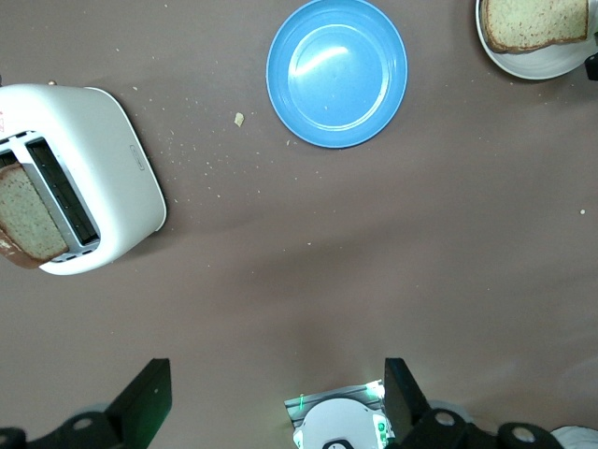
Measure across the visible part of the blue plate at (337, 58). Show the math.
True size ≈ 19.9 cm
Opposite edges: (266, 73), (406, 73)
Apparent size = 406 - 266 = 140 px
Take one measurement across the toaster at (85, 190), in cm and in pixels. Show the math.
True size ≈ 21.1 cm
Opposite edges: (44, 85), (112, 260)
Apparent size = √((112 - 44)² + (260 - 85)²) = 188 px
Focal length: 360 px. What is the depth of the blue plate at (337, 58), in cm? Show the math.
Distance = focal length · true size / apparent size = 360 · 19.9 / 140 = 51.2 cm
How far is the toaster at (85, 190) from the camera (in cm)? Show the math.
Distance = focal length · true size / apparent size = 360 · 21.1 / 188 = 40.4 cm
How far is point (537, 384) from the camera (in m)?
0.701
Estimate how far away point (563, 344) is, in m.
0.673
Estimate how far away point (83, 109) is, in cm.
43.6
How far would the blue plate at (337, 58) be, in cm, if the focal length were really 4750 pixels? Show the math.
Distance = focal length · true size / apparent size = 4750 · 19.9 / 140 = 675.2 cm
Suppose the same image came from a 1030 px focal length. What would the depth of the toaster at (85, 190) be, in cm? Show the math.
Distance = focal length · true size / apparent size = 1030 · 21.1 / 188 = 115.6 cm
